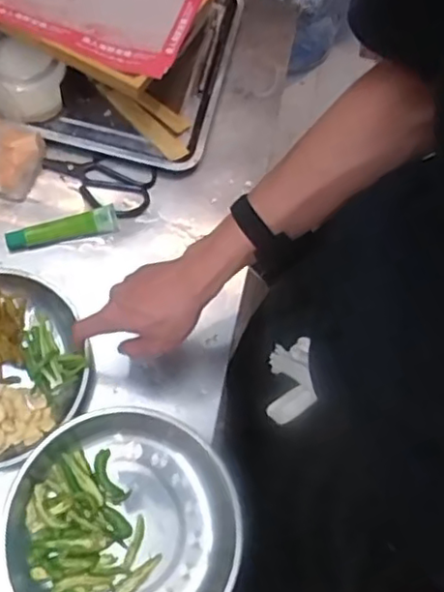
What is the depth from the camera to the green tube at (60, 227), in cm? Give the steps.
Opposite edges: (5, 245), (116, 216)
Real size across the view ≈ 15.1 cm
Apparent size = √((116 - 5)² + (245 - 216)²) = 115 px
Focal length ≈ 640 px
Distance from the camera = focal length × real size / apparent size = 640 × 15.1 / 115 = 84.0 cm
